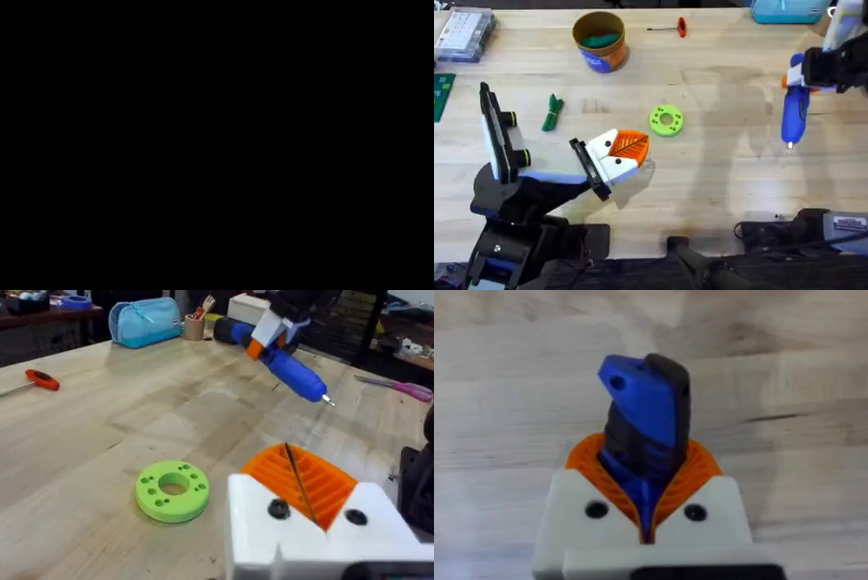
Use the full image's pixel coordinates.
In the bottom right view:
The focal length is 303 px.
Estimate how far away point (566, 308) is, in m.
0.253
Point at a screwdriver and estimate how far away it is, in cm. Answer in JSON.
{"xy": [645, 412], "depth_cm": 16.4}
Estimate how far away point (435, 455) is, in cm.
30.1
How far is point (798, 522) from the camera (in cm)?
31.3
